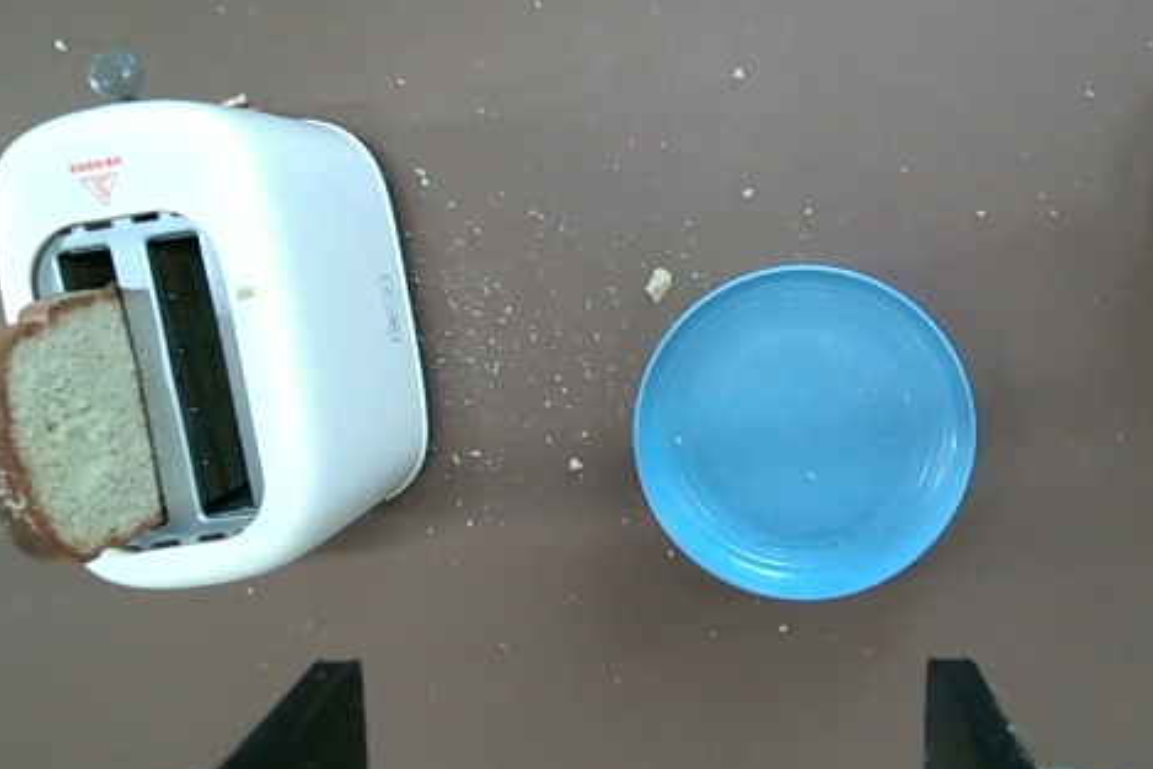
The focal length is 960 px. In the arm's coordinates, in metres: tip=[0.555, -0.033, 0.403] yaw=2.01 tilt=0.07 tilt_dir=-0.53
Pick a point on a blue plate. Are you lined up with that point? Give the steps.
Blue plate: pixel (807, 401)
Going straight down, the gripper lands at: (730, 339)
Error right in the image: about 0.045 m
Error up in the image: about -0.040 m
Image right, in the arm's axes = (cos(yaw), sin(yaw)) = (cos(2.01), sin(2.01)) = (-0.425, 0.905)
Image up, in the arm's axes = (-sin(yaw), cos(yaw)) = (-0.905, -0.425)
Move = error right * image right + error up * image up = 0.045 * (-0.425, 0.905) + (-0.040) * (-0.905, -0.425) = (0.017, 0.058) m
New position = tip + move = (0.555, -0.033) + (0.017, 0.058) = (0.572, 0.025) m
Length of the move = sqrt(0.017^2 + 0.058^2) = 0.060 m
Lined up (within 0.02 m)? 0.060 >= 0.02, so no
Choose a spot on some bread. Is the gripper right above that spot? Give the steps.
Bread: pixel (52, 421)
Going straight down, the gripper lands at: (730, 339)
Error right in the image: about -0.262 m
Error up in the image: about 0.000 m
Image right, in the arm's axes = (cos(yaw), sin(yaw)) = (cos(2.01), sin(2.01)) = (-0.425, 0.905)
Image up, in the arm's axes = (-sin(yaw), cos(yaw)) = (-0.905, -0.425)
Move = error right * image right + error up * image up = -0.262 * (-0.425, 0.905) + 0.000 * (-0.905, -0.425) = (0.111, -0.237) m
New position = tip + move = (0.555, -0.033) + (0.111, -0.237) = (0.666, -0.270) m
Length of the move = sqrt(0.111^2 + (-0.237)^2) = 0.262 m
Lined up (within 0.02 m)? 0.262 >= 0.02, so no
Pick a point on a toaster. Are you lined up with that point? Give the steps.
Toaster: pixel (239, 224)
Going straight down, the gripper lands at: (730, 339)
Error right in the image: about -0.208 m
Error up in the image: about 0.075 m
Image right, in the arm's axes = (cos(yaw), sin(yaw)) = (cos(2.01), sin(2.01)) = (-0.425, 0.905)
Image up, in the arm's axes = (-sin(yaw), cos(yaw)) = (-0.905, -0.425)
Move = error right * image right + error up * image up = -0.208 * (-0.425, 0.905) + 0.075 * (-0.905, -0.425) = (0.021, -0.220) m
New position = tip + move = (0.555, -0.033) + (0.021, -0.220) = (0.576, -0.253) m
Length of the move = sqrt(0.021^2 + (-0.220)^2) = 0.221 m
Lined up (within 0.02 m)? 0.221 >= 0.02, so no
